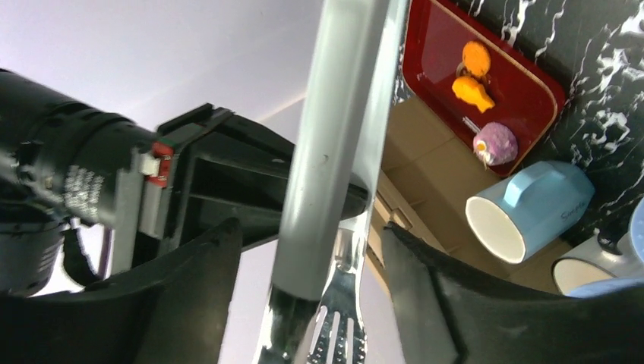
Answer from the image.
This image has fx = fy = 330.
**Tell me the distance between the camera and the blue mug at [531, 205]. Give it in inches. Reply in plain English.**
Estimated at 13 in.

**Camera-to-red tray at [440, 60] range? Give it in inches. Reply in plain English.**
It's about 19 in away.

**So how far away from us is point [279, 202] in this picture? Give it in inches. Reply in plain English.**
Looks like 6 in.

